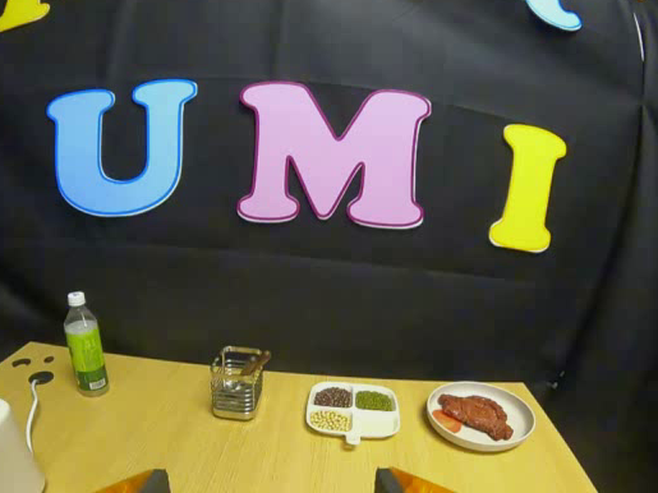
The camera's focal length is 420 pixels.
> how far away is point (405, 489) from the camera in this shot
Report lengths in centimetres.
Maybe 11.5 centimetres.
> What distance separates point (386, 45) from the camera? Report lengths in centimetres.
It's about 73.3 centimetres away.
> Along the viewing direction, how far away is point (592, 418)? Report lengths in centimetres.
Around 81.2 centimetres.
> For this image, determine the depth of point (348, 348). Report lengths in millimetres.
Approximately 852 millimetres.
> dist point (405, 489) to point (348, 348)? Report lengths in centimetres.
75.3 centimetres or so.
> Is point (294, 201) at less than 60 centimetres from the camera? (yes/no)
no
